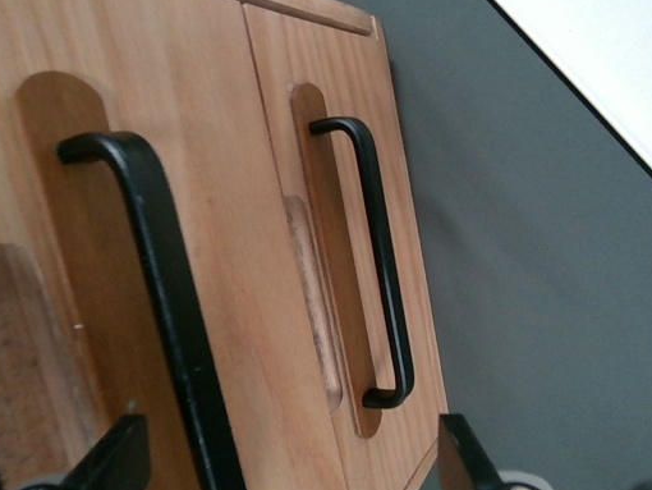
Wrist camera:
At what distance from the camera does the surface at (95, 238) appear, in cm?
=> 15.6 centimeters
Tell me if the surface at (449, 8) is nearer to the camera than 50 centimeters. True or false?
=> True
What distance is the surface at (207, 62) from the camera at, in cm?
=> 21.6 centimeters
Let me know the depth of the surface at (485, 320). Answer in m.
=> 0.384 meters
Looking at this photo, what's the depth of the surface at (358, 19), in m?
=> 0.354 meters
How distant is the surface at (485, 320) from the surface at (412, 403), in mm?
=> 87 millimeters
